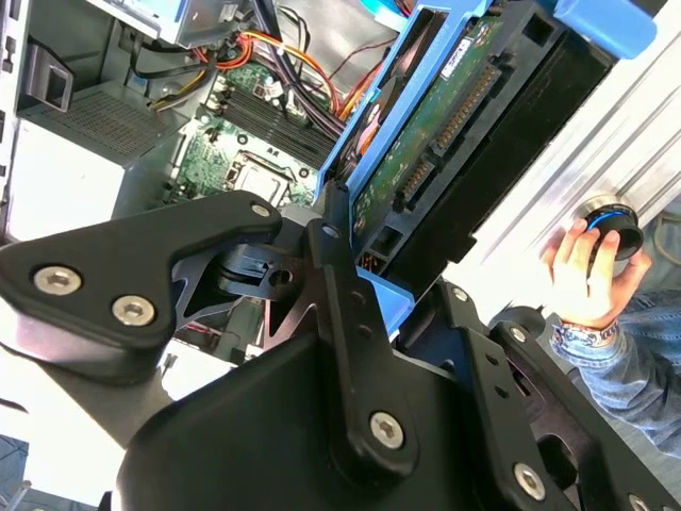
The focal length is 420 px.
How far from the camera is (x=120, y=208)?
36.5 cm

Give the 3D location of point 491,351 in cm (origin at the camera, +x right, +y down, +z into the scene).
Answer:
(3.6, 2.3, 9.9)

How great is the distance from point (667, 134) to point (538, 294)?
23.2cm

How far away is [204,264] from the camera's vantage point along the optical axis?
9.7cm

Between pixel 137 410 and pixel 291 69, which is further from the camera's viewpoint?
pixel 291 69

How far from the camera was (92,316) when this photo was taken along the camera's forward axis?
0.204ft

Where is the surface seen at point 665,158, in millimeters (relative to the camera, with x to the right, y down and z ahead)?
(360, -105, 460)

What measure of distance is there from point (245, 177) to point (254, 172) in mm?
12

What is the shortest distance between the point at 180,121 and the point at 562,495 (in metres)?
0.460

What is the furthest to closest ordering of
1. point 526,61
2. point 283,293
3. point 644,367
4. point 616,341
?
point 644,367 > point 616,341 > point 283,293 > point 526,61

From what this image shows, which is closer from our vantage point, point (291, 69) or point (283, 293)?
point (283, 293)

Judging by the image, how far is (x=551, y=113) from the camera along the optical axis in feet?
0.323

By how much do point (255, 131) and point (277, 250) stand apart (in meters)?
0.359

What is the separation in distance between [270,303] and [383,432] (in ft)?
0.206

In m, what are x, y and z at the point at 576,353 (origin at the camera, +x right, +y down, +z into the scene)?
(0.337, 0.144, 0.595)

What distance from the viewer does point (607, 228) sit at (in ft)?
1.514

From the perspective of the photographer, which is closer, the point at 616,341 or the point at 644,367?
the point at 616,341

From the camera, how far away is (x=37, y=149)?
320mm

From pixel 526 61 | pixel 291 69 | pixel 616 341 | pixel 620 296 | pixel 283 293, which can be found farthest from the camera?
pixel 616 341

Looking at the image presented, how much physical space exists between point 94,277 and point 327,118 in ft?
1.089

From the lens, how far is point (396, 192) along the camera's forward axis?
12.0cm

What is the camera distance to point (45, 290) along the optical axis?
62mm

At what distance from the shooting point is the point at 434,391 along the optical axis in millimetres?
87
